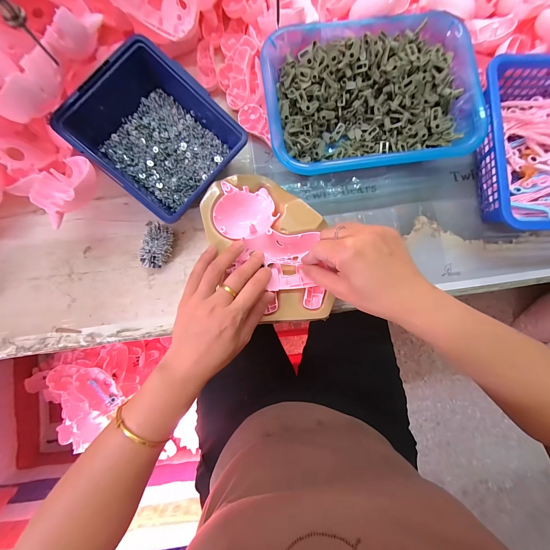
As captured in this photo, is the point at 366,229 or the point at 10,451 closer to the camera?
the point at 366,229

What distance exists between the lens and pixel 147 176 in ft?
1.021

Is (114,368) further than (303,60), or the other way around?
(114,368)

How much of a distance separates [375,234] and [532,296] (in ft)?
3.769

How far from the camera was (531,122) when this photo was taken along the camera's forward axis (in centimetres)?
32.3

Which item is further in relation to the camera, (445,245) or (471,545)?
(445,245)

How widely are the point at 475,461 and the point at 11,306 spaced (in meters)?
1.500

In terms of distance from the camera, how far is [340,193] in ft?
1.106

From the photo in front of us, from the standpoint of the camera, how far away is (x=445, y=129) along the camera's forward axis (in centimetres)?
30.6

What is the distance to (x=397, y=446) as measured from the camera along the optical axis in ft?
1.422

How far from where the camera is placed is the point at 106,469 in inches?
9.26

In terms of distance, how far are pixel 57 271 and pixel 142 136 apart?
20.6 centimetres

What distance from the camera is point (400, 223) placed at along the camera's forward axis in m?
0.335

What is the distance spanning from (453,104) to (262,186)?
0.265 m

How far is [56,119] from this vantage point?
0.824 ft

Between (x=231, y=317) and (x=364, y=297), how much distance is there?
0.126m

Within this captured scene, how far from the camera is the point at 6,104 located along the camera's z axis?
0.725 feet

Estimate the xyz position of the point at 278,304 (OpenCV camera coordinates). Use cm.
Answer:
(0.5, 3.6, 29.5)

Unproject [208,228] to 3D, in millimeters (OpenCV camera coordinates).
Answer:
(-77, -53, 280)

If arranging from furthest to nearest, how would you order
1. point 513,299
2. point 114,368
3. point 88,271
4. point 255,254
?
point 513,299 > point 114,368 > point 88,271 > point 255,254

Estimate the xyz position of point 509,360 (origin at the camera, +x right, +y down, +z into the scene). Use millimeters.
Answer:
(190, 69, 197)

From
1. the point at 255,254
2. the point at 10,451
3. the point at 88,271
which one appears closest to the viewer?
the point at 255,254

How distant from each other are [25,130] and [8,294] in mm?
209
